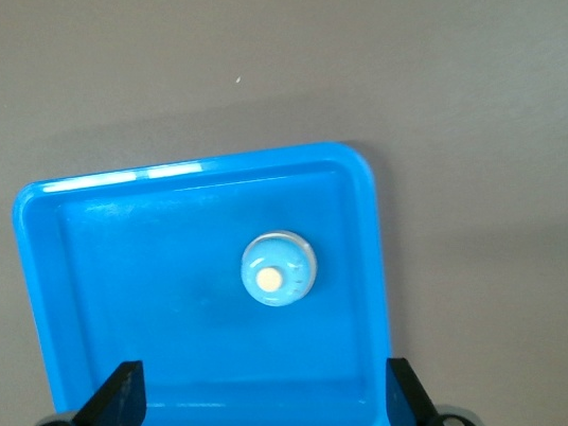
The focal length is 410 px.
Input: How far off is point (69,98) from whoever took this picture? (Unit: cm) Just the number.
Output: 38.5
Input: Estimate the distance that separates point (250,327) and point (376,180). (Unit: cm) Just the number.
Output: 17.7
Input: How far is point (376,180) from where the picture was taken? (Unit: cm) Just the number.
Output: 34.2
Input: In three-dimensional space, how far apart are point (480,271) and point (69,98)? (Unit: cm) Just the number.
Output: 39.9
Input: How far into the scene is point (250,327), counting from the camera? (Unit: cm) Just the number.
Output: 38.2
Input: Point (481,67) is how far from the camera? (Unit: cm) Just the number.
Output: 31.3
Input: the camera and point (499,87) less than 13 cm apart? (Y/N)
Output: N
